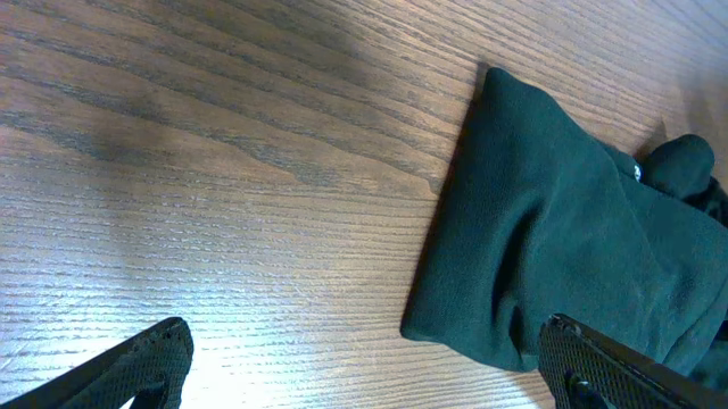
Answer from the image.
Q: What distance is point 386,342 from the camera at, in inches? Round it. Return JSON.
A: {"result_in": 8}
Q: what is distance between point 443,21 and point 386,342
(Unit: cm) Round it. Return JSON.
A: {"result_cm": 19}
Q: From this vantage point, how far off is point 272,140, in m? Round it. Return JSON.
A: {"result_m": 0.18}
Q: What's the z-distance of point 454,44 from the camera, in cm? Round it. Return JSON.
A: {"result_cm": 22}
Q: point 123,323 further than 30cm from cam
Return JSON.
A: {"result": false}
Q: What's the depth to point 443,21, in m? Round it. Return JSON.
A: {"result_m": 0.22}
